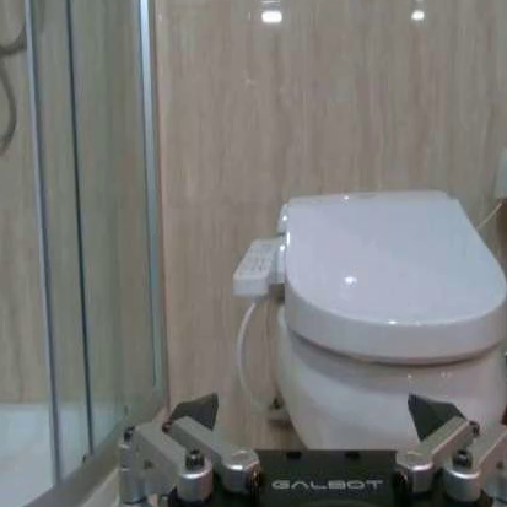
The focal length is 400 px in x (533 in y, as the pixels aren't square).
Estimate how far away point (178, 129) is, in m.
1.23
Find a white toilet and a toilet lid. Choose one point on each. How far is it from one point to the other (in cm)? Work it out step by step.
White toilet: pixel (392, 313), depth ≈ 54.8 cm
Toilet lid: pixel (394, 279), depth ≈ 63.3 cm
Offset in the image plane ≈ 4.2 cm
Depth offset = 63.3 − 54.8 = 8.5 cm
Total distance = √(offset in the image plane² + depth offset²) = √(4.2² + 8.5²) = 9.5 cm
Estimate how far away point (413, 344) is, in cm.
52.3
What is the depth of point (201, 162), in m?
1.23
